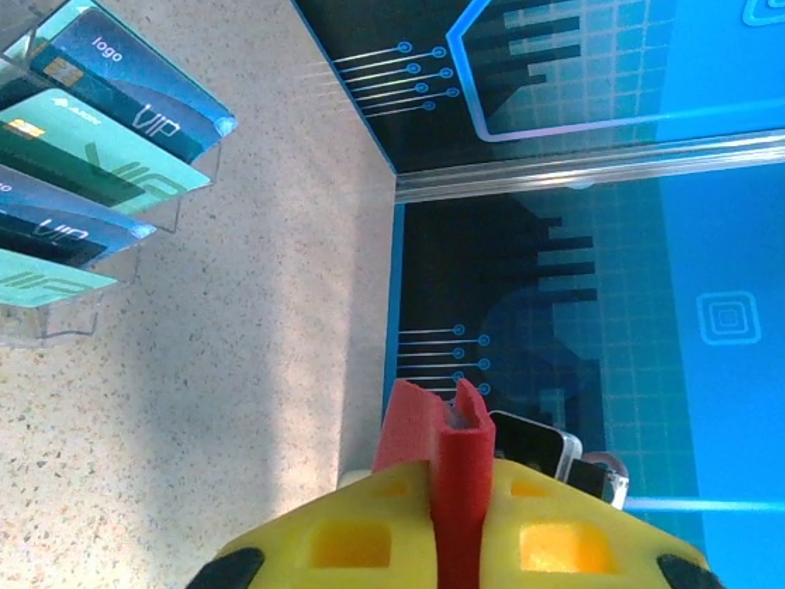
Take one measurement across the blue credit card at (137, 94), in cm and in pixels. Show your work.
True span ≈ 8.3 cm
Endpoints: (59, 32), (206, 150)
Span in the image = √((206 - 59)² + (150 - 32)²) = 189 px
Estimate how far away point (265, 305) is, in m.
0.49
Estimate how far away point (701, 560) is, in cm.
6.1
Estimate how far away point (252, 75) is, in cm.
49.5
